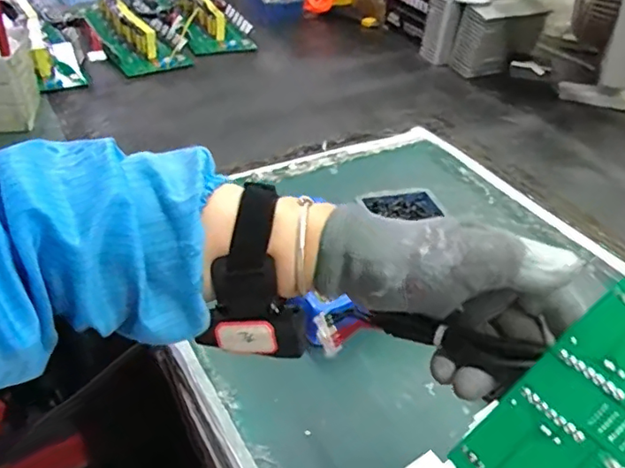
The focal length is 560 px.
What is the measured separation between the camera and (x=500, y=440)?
26.7 centimetres

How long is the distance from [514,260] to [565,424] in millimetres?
77

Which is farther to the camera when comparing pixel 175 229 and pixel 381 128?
pixel 381 128

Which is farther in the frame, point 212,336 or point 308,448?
point 308,448

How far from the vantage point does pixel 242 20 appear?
42.94 inches

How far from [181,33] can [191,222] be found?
0.78m

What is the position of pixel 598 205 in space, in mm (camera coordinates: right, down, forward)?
(376, -38, 751)

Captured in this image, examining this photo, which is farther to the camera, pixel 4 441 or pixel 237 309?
pixel 4 441

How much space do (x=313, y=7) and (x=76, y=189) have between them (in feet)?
3.33

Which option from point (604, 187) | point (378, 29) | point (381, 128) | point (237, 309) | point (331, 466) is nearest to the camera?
point (237, 309)

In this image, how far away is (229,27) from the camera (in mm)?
1058

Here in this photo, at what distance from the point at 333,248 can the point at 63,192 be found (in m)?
0.14

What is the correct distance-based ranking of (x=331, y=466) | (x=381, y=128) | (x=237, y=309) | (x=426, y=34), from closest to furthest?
1. (x=237, y=309)
2. (x=331, y=466)
3. (x=381, y=128)
4. (x=426, y=34)

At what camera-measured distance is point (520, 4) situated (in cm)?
101.8

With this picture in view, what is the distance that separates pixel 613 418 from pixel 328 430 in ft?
0.85

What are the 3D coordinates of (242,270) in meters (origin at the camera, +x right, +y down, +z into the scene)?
(-0.040, 0.021, 0.316)

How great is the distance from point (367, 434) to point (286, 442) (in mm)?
66

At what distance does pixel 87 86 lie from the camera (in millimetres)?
884

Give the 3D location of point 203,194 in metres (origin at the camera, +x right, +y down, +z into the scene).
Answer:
(-0.059, -0.022, 0.301)

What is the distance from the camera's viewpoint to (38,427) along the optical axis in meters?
0.88

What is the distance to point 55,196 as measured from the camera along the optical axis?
0.911 ft

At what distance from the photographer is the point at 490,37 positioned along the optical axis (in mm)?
1000

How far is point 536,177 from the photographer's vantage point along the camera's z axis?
0.80 m
